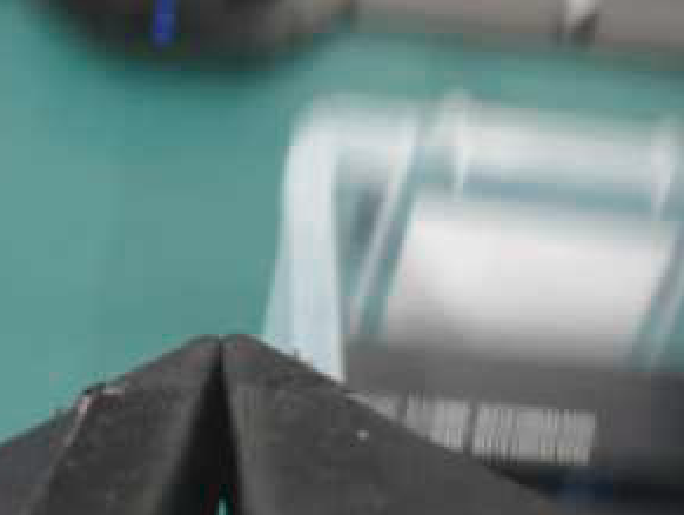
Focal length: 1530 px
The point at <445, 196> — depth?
52.5 centimetres
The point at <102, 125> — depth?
65.5 centimetres
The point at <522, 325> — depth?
56.5 centimetres
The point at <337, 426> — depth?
11.8 centimetres
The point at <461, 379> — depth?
47.6 centimetres
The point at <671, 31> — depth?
77.7 centimetres
